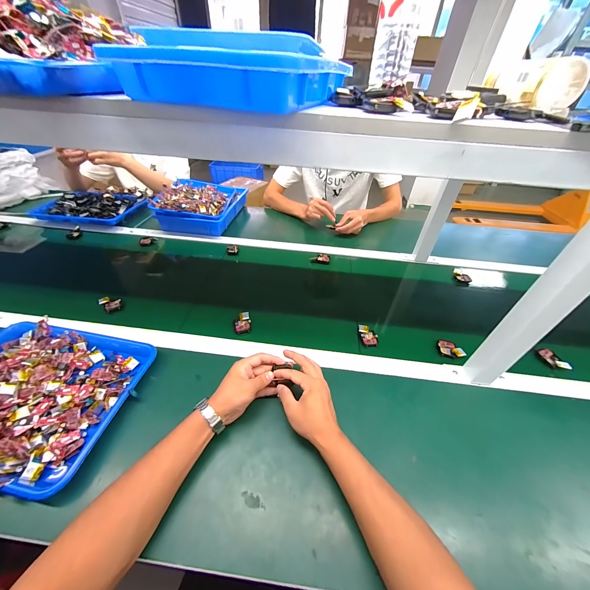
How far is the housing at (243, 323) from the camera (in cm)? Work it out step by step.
Edge pixels: (242, 312), (242, 334)
Actual span ≈ 5.2 cm
Span in pixels = 334 − 312 = 22 px
Focal length ≈ 250 px
Distance = focal length × actual span ÷ span in pixels = 250 × 5.2 ÷ 22 = 59.1 cm
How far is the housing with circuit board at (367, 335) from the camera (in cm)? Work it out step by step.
Edge pixels: (367, 325), (367, 347)
Actual span ≈ 5.0 cm
Span in pixels = 347 − 325 = 22 px
Distance = focal length × actual span ÷ span in pixels = 250 × 5.0 ÷ 22 = 56.8 cm
